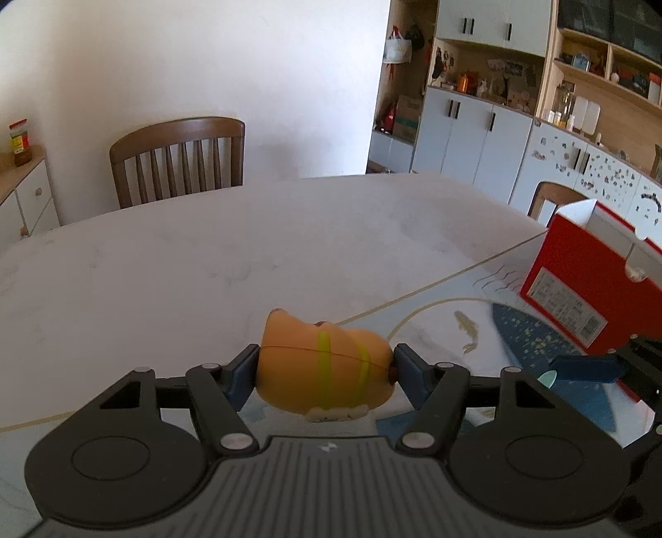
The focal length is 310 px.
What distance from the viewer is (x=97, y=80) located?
1.961 feet

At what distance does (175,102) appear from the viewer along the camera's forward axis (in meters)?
0.796

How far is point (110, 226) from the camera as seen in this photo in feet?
1.090

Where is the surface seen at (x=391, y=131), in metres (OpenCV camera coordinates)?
(0.600, -1.368, 2.705)

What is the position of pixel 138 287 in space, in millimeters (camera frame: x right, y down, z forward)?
(-179, 12, 254)

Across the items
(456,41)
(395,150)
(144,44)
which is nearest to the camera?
(144,44)

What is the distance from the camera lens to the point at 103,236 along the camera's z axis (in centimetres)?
31.3

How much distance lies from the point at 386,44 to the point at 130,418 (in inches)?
126.92

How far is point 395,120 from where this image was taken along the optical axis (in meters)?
2.610

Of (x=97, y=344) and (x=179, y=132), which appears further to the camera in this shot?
(x=179, y=132)

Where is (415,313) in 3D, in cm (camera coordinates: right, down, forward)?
(7.8, 3.5, 27.2)

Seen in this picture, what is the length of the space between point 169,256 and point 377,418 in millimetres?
253

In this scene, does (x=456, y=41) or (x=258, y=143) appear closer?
(x=258, y=143)

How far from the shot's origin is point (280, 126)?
1053 mm

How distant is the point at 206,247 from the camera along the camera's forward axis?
12.42 inches

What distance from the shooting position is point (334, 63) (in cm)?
99.1

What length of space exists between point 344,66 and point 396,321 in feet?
3.744

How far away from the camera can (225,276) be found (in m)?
0.282

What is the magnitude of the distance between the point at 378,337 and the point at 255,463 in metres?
0.094

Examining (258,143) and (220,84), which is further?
(258,143)

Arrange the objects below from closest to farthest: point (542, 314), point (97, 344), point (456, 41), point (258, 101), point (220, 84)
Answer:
point (97, 344) → point (542, 314) → point (220, 84) → point (258, 101) → point (456, 41)

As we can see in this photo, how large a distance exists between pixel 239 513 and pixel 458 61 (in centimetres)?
308.6

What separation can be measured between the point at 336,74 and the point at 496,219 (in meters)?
0.905
